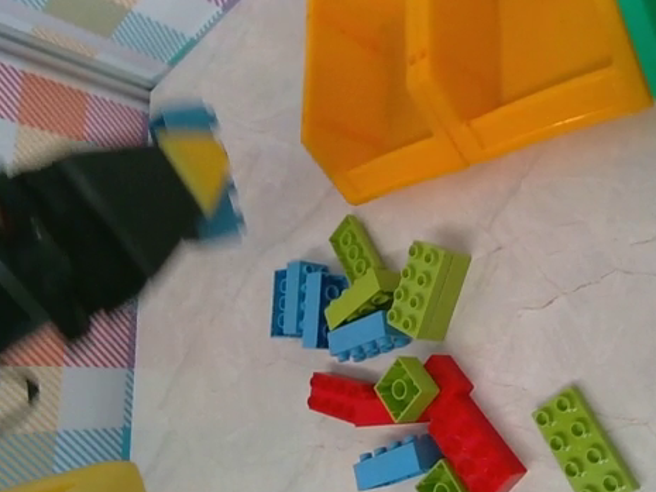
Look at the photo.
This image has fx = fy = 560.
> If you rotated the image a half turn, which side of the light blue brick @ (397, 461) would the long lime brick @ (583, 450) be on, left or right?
left
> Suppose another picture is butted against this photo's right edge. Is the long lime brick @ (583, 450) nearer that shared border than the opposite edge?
yes
